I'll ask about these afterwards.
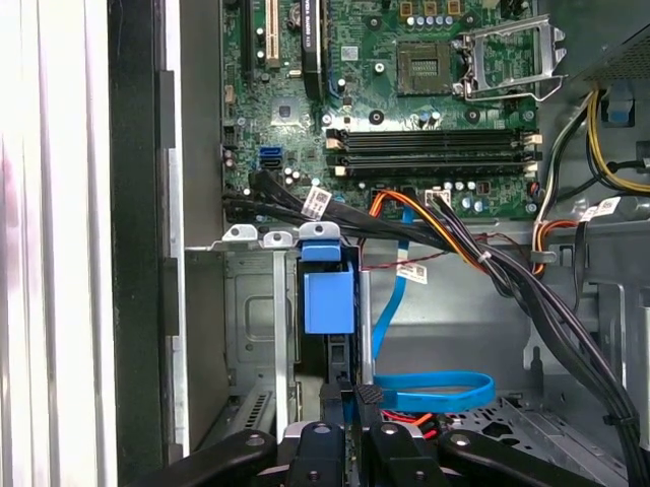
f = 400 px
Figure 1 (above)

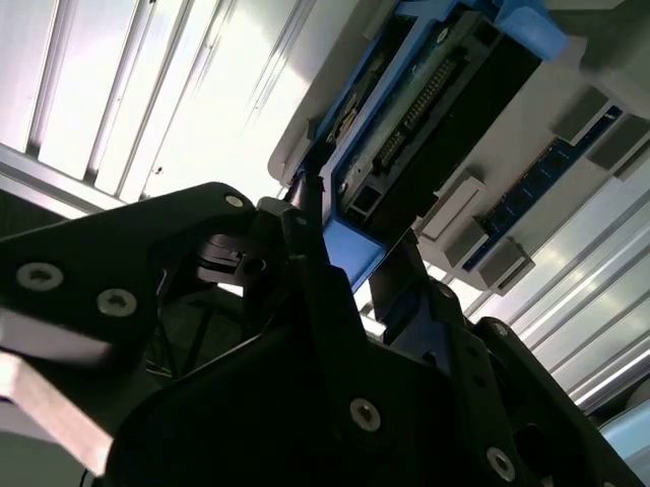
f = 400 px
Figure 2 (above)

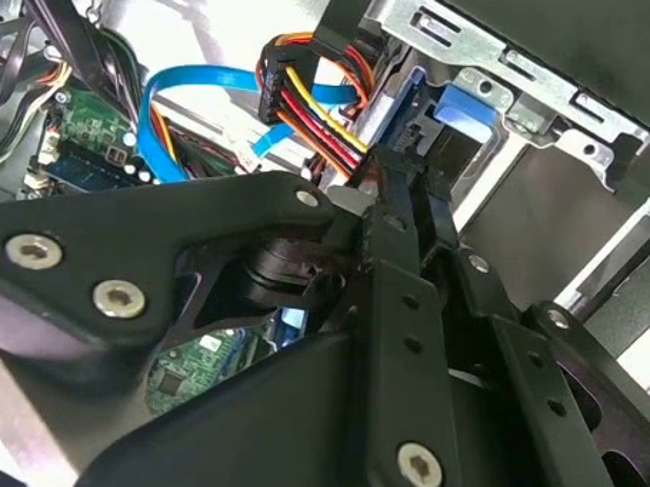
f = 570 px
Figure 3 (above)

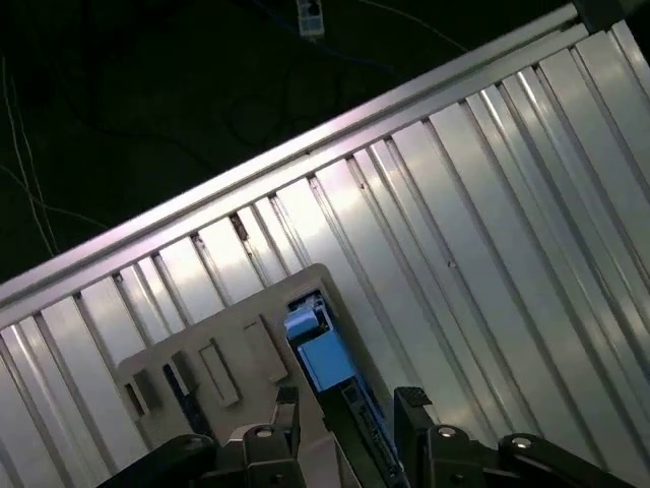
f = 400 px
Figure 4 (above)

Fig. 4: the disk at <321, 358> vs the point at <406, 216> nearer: The disk at <321, 358>.
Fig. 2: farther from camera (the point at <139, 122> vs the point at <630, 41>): The point at <139, 122>.
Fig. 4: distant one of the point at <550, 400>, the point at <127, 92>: The point at <127, 92>.
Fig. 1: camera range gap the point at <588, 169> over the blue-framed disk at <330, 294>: 146 millimeters.
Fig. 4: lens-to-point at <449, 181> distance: 374 millimeters.
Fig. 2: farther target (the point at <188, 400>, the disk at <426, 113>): The disk at <426, 113>.
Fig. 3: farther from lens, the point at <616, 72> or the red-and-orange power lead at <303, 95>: The red-and-orange power lead at <303, 95>.
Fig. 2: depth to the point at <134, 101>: 262 millimeters.
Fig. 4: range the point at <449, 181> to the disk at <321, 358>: 237 millimeters.
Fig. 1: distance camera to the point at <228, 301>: 328 millimeters.
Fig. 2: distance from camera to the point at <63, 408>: 61 millimeters.
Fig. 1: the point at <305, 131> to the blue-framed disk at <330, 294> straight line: 182 millimeters.
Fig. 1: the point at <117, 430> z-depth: 158 millimeters.
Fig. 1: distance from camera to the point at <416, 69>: 314 millimeters.
